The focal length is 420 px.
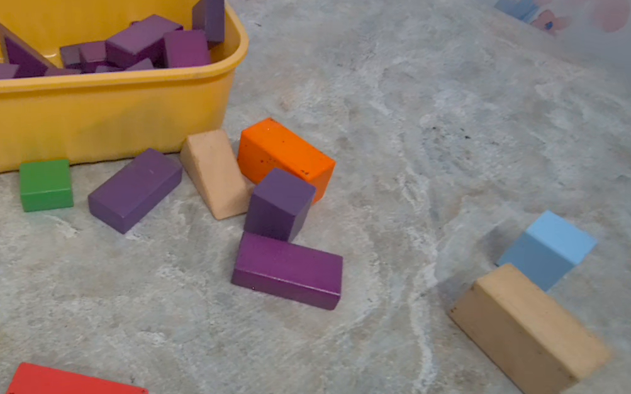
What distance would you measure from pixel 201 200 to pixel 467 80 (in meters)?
0.311

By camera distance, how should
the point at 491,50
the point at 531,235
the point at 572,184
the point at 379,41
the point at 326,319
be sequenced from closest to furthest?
the point at 326,319 → the point at 531,235 → the point at 572,184 → the point at 379,41 → the point at 491,50

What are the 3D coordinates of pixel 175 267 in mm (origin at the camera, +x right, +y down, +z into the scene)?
(-80, 37, 232)

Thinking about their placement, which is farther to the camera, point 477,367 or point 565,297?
point 565,297

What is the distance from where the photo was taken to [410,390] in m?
0.222

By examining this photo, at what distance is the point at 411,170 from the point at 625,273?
0.466ft

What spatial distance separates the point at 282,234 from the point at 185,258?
58 millimetres

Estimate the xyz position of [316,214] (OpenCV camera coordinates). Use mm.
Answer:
(-2, 12, 297)

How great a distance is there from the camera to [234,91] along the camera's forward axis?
38.1 cm

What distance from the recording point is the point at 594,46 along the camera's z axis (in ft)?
2.148

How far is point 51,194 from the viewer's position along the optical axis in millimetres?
229

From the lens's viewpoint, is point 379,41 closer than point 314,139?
No

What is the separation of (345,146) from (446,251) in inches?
4.28

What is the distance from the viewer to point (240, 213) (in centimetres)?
27.6

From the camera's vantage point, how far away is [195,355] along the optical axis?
0.197m

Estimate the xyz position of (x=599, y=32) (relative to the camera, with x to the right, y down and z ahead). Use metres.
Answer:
(0.313, -0.169, 0.651)

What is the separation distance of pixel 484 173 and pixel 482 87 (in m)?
0.133

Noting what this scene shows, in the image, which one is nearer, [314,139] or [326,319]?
[326,319]

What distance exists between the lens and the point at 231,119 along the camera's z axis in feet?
1.149

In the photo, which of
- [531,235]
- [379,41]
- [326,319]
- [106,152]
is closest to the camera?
[326,319]

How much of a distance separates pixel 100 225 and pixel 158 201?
4.0 centimetres

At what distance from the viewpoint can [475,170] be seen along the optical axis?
37.9cm

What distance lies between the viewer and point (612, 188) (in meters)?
0.404
